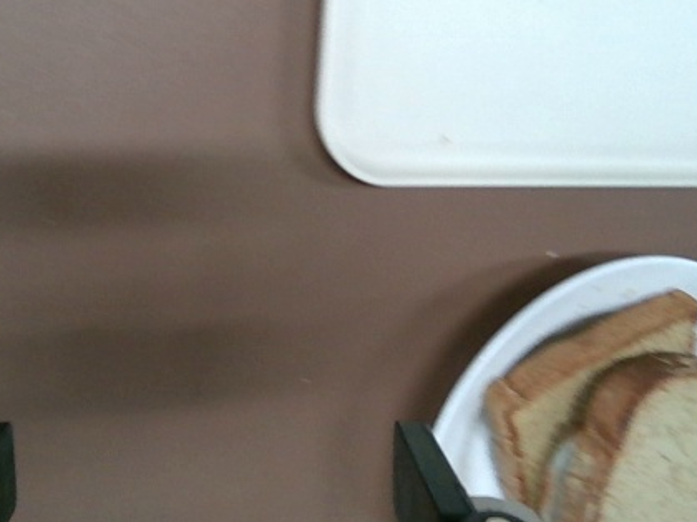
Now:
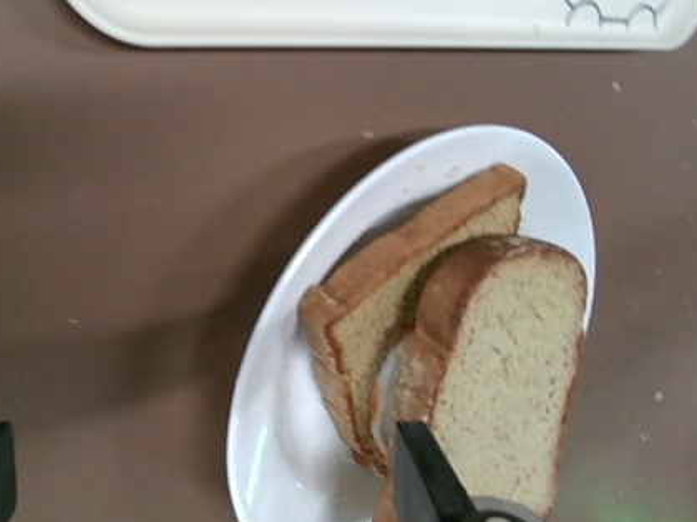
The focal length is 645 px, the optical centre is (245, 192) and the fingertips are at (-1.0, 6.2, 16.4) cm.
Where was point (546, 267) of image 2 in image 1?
out of view
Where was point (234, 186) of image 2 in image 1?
[435, 289]
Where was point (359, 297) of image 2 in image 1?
[536, 392]
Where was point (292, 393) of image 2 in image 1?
[471, 468]
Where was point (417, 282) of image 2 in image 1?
[589, 386]
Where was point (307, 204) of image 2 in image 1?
[495, 309]
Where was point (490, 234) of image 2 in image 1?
[663, 352]
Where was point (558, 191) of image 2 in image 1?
out of view
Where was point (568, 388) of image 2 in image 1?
out of view
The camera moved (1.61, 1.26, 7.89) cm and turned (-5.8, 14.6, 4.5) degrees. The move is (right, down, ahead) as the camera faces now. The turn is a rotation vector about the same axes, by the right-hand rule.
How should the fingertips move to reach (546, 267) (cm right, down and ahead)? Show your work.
In image 1: out of view, so can't triangulate
Depth: about 26.5 cm
Right of the camera = (x - centre x) * depth / focal length = (546 - 245) * 26.5 / 645 = 12.4 cm
Down from the camera = (y - centre y) * depth / focal length = (267 - 192) * 26.5 / 645 = 3.1 cm
Offset = (right, down, depth) - fingertips = (12.4, 3.1, 26.5) - (-1.0, 6.2, 16.4) = (13.4, -3.1, 10.1) cm
Would the fingertips close on that exact spot? no
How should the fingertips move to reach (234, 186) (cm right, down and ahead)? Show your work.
In image 1: (435, 289)
Lens distortion: small
With the camera's turn undone = (435, 289) rotated by (5.8, -14.6, -4.5) degrees = (269, 212)
Shift in x = 269 - 234 = 35 px
Pixels from centre = 269 - 245 = 24 px
Depth = (focal length * move right - pixels from centre * move ahead) / shift = (645 * 1.61 - 24 * 7.89) / 35 = (1038.45 - 189.36) / 35 = 849.09 / 35 = 24.3 cm
Right of the camera = (x - centre x) * depth / focal length = (234 - 245) * 24.3 / 645 = -0.4 cm
Down from the camera = (y - centre y) * depth / focal length = (186 - 192) * 24.3 / 645 = -0.2 cm
Offset = (right, down, depth) - fingertips = (-0.4, -0.2, 24.3) - (-1.0, 6.2, 16.4) = (0.6, -6.4, 7.9) cm
Would the fingertips close on that exact spot? no
